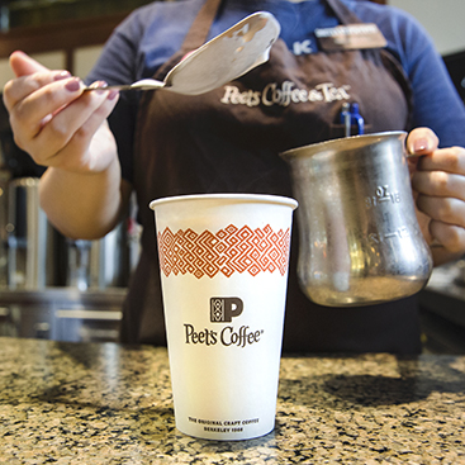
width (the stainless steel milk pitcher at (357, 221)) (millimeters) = 94
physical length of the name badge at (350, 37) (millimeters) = 73
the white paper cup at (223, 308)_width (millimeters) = 78
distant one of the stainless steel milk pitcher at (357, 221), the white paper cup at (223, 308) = stainless steel milk pitcher
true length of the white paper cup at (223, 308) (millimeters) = 160
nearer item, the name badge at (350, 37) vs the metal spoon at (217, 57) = metal spoon
